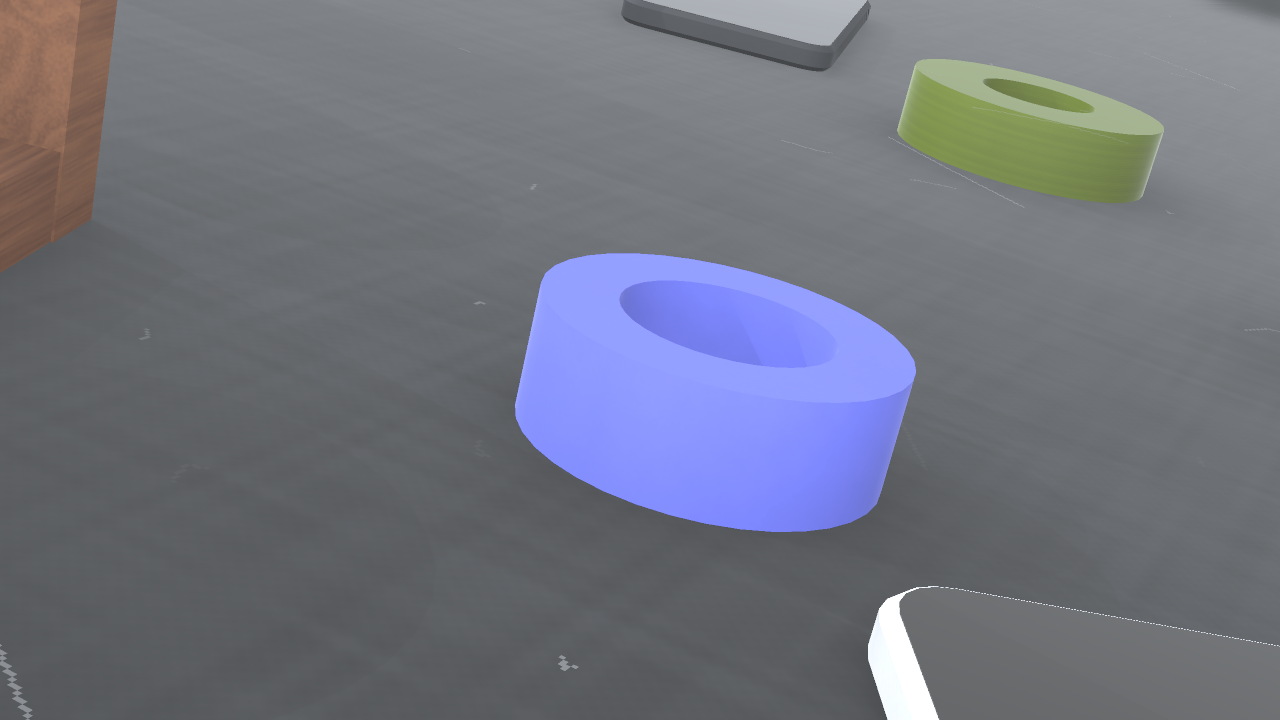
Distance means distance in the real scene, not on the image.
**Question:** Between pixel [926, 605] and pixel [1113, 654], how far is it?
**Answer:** 2.2 centimeters

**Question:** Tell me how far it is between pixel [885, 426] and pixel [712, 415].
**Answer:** 2.7 centimeters

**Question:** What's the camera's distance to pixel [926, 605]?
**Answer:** 21.1 centimeters

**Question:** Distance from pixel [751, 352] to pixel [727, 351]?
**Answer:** 0.4 centimeters

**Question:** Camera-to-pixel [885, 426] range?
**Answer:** 24.6 centimeters

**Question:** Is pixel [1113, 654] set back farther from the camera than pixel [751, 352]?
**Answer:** no

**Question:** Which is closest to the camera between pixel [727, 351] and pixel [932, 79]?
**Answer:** pixel [727, 351]

